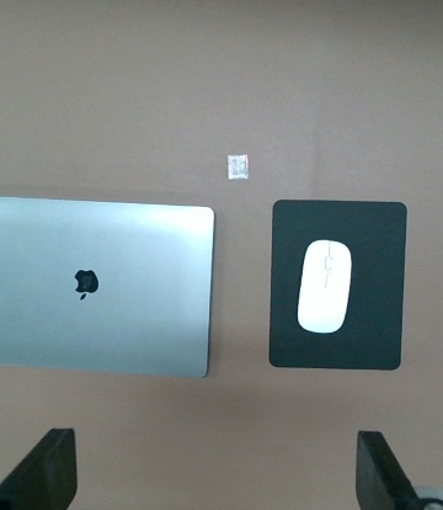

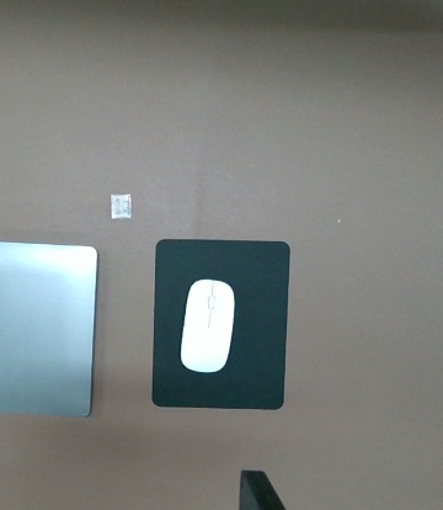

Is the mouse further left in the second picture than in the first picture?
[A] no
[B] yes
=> B
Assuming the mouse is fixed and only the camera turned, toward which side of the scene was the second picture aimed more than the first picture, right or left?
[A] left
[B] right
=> B
